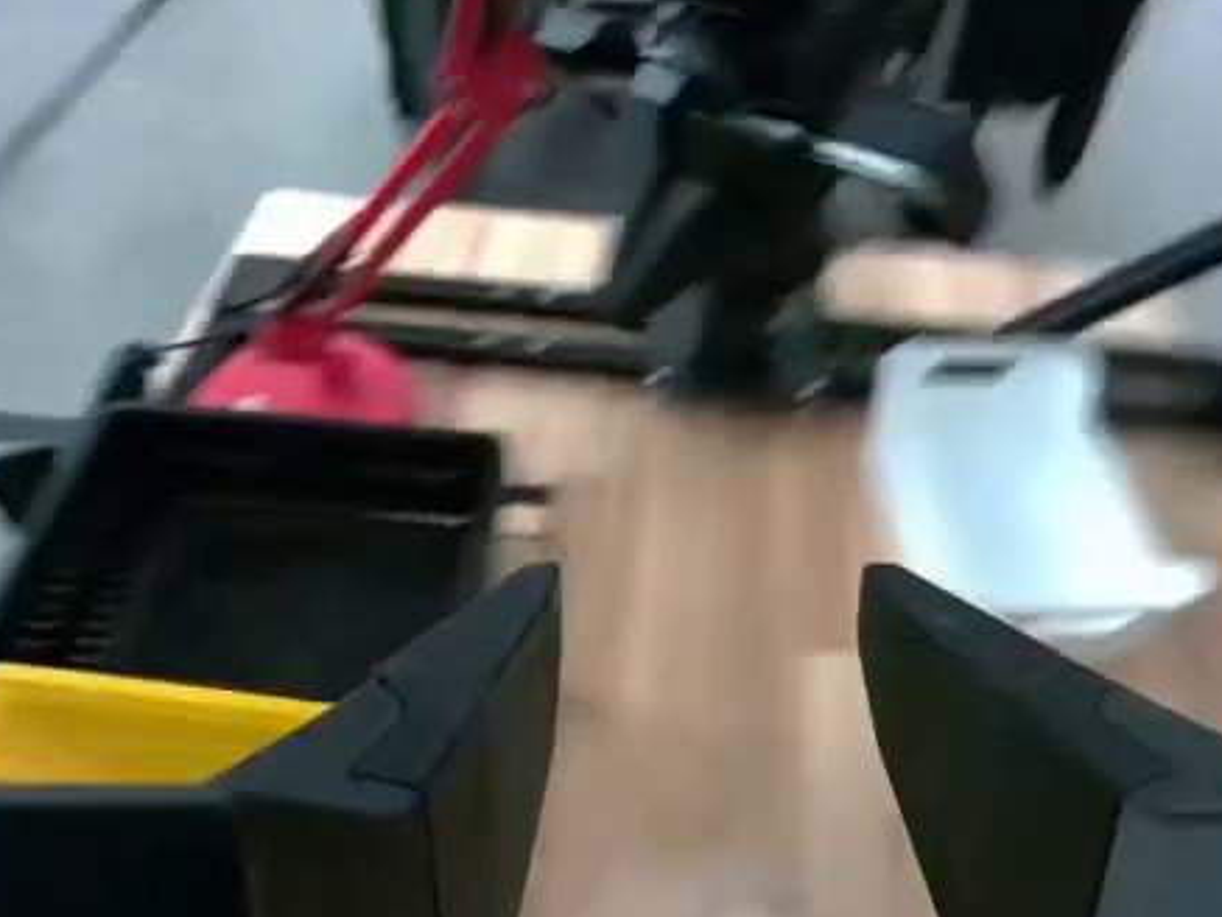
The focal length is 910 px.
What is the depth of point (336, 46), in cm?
237.7
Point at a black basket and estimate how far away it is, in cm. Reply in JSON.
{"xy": [258, 543], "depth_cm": 35.7}
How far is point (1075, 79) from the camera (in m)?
0.294
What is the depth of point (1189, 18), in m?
2.625
